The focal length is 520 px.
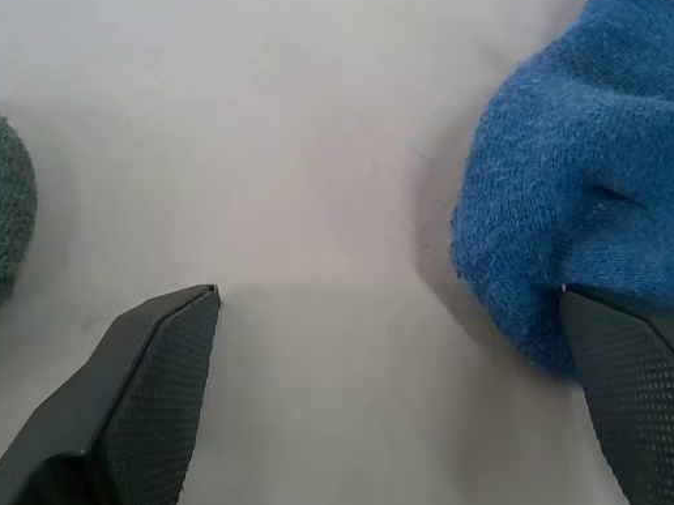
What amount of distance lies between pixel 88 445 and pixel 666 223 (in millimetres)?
105

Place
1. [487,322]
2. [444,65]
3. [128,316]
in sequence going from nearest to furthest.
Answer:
[128,316] → [487,322] → [444,65]

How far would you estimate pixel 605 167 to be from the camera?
9.7 centimetres

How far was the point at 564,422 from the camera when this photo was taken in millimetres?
96

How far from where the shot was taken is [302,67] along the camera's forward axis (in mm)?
139

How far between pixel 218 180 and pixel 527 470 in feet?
0.284

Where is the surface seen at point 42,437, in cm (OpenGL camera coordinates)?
(-3.3, -2.1, -5.7)

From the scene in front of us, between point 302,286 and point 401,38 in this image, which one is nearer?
point 302,286

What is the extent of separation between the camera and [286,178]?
0.119 meters

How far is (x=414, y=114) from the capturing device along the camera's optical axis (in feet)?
0.435

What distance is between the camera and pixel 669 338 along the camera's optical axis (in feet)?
0.227

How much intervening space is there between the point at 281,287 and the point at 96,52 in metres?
0.085

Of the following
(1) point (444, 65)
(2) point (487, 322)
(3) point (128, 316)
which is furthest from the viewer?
(1) point (444, 65)

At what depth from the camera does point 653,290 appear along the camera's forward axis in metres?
0.095

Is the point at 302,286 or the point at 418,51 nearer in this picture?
the point at 302,286

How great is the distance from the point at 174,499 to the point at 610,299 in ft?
0.256

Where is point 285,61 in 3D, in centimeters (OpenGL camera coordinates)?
(-1.4, 5.1, -14.0)

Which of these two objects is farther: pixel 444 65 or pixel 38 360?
pixel 444 65

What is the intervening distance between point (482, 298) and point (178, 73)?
0.313ft

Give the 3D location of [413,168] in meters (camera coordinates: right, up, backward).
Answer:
(0.018, 0.020, -0.123)

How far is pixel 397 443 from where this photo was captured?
0.300 ft

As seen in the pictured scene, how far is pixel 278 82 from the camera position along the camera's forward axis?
5.31 inches
